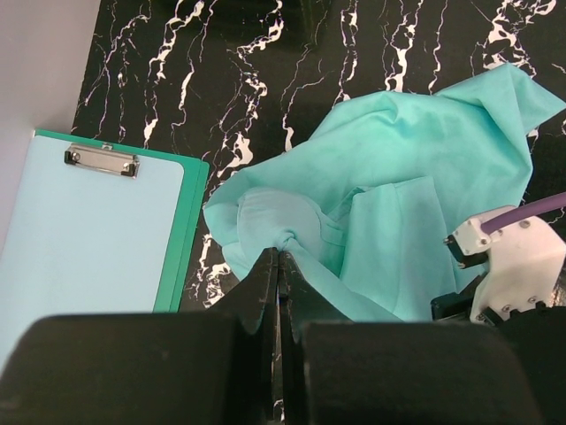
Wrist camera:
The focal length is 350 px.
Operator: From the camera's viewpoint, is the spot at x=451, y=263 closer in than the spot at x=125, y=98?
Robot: Yep.
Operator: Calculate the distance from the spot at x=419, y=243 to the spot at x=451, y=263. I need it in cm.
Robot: Roughly 4.1 cm.
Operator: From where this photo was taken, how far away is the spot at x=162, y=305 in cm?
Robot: Roughly 40.6 cm.
